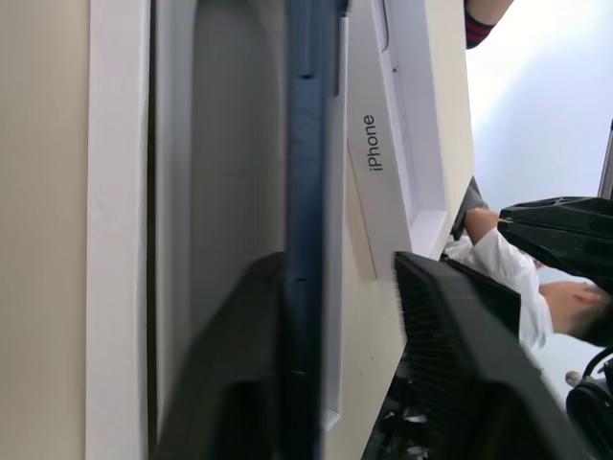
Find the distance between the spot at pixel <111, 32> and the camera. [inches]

Approximately 3.2 inches.

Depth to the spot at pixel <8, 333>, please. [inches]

Approximately 3.0 inches.

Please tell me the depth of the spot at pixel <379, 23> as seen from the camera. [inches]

Roughly 9.2 inches from the viewpoint.

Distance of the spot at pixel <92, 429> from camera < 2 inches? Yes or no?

no

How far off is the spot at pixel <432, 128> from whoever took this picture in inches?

10.9 inches from the camera.

